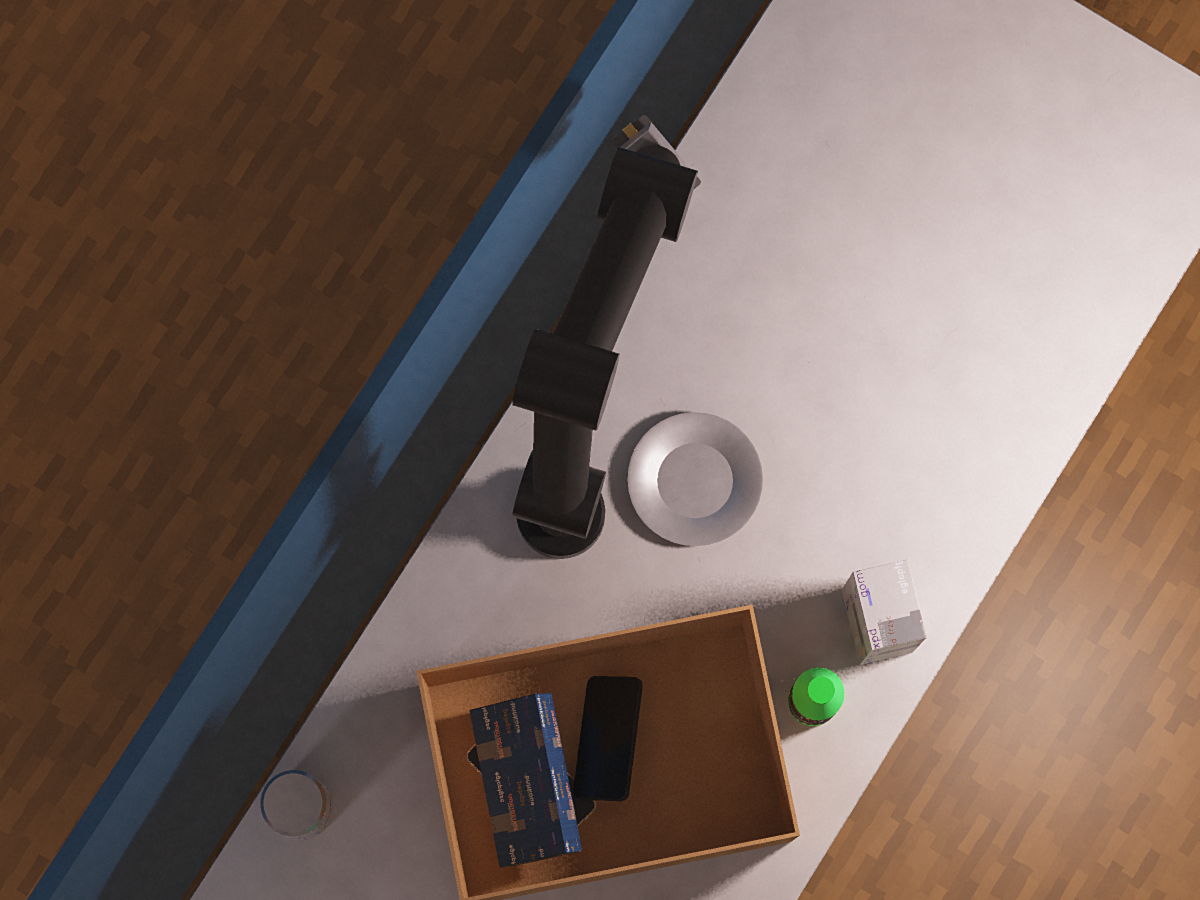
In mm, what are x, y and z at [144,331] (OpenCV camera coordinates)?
(-629, -164, 4581)

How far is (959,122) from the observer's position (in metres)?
3.949

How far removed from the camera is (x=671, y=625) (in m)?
3.695

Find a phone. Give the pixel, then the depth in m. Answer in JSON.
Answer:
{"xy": [607, 738], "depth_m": 3.799}

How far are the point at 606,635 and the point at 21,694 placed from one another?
1147 mm

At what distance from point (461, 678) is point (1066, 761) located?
1.049 meters

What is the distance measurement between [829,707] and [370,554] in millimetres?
755

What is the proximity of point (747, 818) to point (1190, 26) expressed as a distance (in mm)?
1472

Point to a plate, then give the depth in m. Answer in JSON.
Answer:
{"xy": [695, 479], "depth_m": 3.877}

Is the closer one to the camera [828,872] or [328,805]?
[328,805]

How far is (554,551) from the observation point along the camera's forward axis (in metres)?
3.832

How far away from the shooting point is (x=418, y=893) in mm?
3804

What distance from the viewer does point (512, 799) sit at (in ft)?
12.365

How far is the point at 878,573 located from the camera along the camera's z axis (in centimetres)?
369.0

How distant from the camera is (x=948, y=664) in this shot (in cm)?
450.8

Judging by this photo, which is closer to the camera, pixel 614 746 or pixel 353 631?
pixel 614 746

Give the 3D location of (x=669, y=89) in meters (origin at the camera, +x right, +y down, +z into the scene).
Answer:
(0.090, -0.465, 4.286)

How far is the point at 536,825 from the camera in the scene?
147.75 inches
